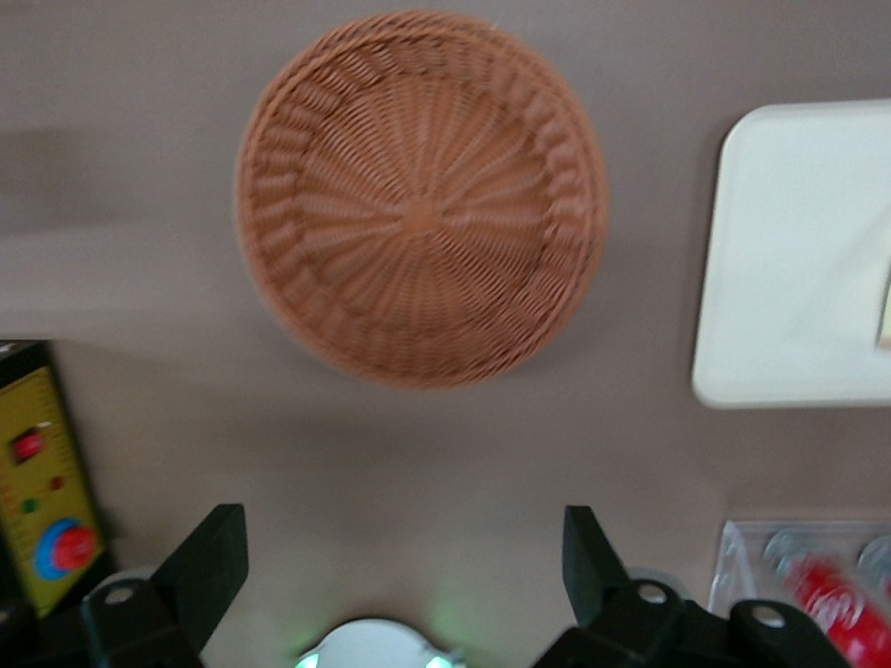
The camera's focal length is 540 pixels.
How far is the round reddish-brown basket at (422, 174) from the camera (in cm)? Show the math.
Physical size ≈ 28.7 cm
Edge pixels: (238, 199), (606, 199)
Size in pixels = 606 - 238 = 368 px
Distance = focal length × physical size / size in pixels = 540 × 28.7 / 368 = 42.1 cm
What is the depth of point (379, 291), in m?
0.493
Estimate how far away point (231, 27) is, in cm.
43.1
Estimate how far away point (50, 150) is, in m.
0.472
